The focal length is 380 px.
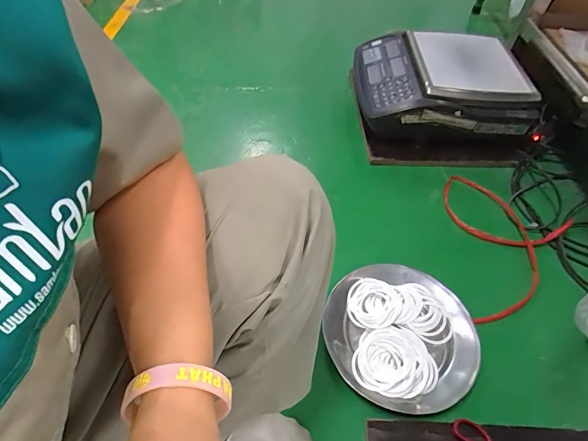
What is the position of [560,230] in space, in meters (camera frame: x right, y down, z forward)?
(0.500, 0.020, 0.713)

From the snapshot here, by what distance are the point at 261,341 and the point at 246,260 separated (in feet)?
0.239

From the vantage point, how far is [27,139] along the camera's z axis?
0.141 meters

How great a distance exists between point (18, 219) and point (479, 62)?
3.274ft

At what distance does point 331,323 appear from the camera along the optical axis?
617 millimetres

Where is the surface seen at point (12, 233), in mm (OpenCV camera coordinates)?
(-102, 5, 138)

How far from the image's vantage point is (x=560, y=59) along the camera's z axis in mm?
752

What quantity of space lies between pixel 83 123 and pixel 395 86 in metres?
0.823

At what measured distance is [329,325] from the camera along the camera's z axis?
61.5 cm

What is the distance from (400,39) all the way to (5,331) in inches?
40.40

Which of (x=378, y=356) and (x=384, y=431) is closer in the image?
(x=384, y=431)

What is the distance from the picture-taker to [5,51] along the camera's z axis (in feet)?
0.427

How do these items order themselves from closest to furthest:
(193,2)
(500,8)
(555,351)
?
(555,351)
(500,8)
(193,2)

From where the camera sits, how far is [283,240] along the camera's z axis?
309 millimetres

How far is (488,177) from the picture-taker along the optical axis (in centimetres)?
82.7

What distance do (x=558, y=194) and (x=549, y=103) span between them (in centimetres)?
20.1

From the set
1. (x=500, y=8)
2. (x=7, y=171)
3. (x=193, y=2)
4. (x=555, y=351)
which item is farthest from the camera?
(x=193, y=2)

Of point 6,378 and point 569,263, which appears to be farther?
point 569,263

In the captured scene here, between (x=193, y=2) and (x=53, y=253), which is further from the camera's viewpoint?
(x=193, y=2)

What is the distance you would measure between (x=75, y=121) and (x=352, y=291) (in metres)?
0.527

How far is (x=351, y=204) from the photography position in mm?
1019

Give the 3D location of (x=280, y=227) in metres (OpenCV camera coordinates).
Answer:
(-0.011, 0.006, 0.312)

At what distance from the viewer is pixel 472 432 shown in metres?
0.491
